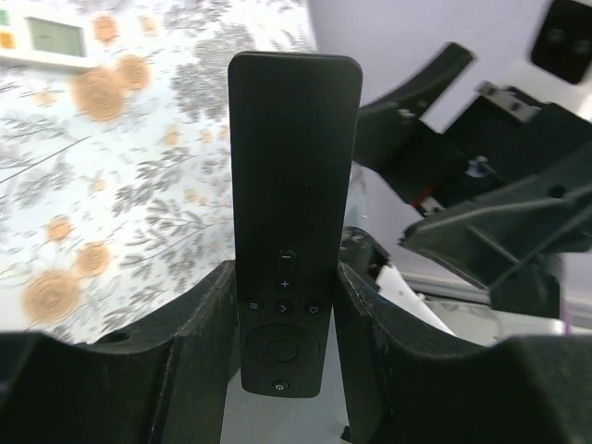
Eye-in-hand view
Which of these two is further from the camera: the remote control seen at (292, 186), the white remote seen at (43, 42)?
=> The white remote.
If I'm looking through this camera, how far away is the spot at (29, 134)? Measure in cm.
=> 26.6 centimetres.
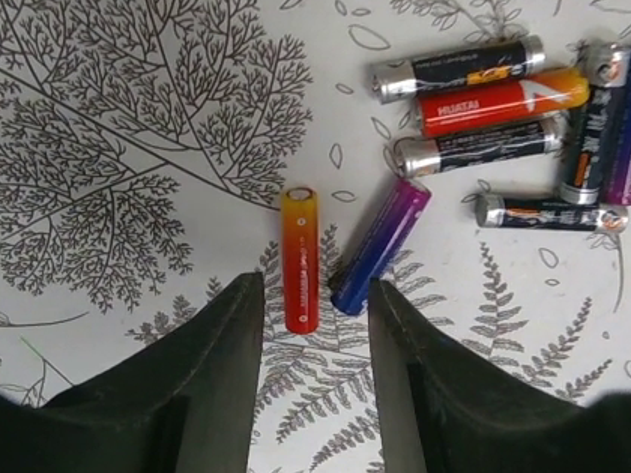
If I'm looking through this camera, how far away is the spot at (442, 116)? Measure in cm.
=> 14.8 centimetres.
